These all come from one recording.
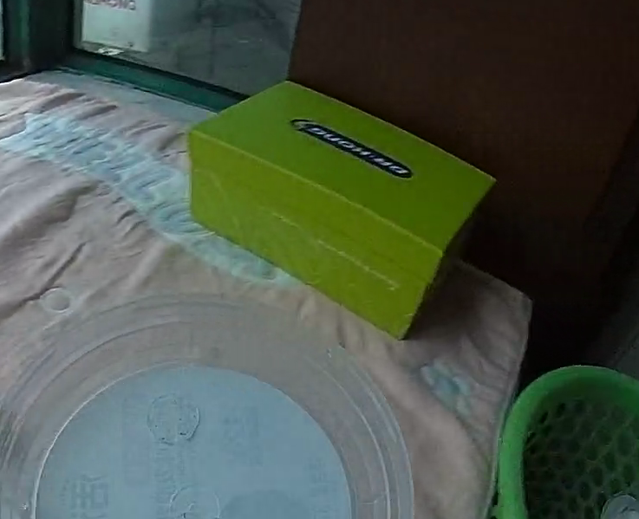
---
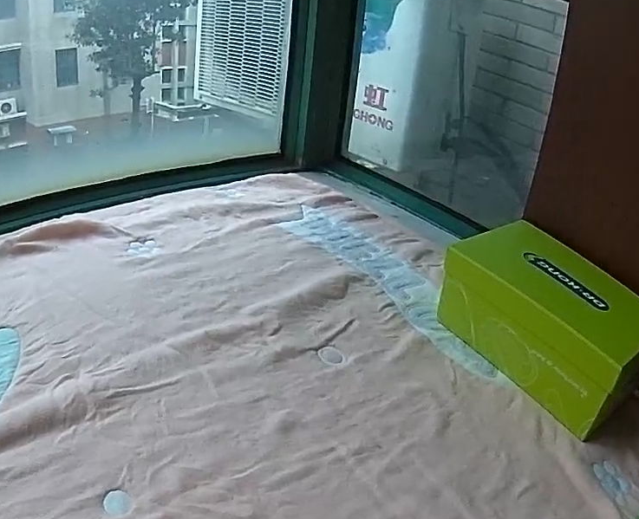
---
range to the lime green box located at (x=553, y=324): 43.6 centimeters.
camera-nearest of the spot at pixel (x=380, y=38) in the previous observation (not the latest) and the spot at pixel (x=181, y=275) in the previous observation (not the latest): The spot at pixel (x=181, y=275) in the previous observation (not the latest).
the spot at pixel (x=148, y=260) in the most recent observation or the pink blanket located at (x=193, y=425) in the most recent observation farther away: The spot at pixel (x=148, y=260) in the most recent observation.
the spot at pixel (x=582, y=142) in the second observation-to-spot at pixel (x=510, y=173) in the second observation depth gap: 74.7 centimeters.
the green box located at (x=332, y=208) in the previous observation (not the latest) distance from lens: 36.3 centimeters.
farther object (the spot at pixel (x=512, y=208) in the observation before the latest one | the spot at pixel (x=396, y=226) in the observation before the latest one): The spot at pixel (x=512, y=208) in the observation before the latest one.
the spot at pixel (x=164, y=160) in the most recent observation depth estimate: 81.6 centimeters.
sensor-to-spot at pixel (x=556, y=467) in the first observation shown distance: 39.7 centimeters.
